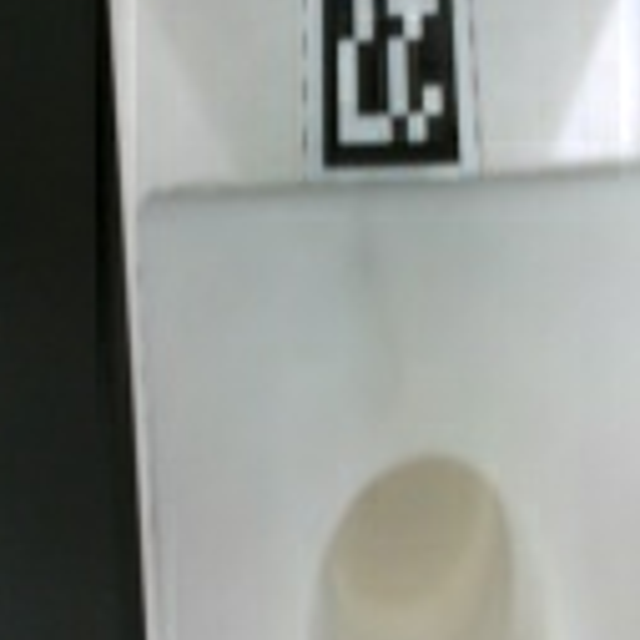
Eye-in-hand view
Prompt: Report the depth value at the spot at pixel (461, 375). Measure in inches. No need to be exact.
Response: 3 in

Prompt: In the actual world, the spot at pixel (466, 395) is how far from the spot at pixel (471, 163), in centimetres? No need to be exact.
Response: 6 cm

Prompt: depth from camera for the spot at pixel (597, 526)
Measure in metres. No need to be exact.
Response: 0.09 m

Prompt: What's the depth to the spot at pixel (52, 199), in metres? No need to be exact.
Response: 0.14 m

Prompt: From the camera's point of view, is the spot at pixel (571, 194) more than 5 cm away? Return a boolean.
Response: True

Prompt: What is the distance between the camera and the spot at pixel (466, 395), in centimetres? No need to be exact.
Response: 8 cm

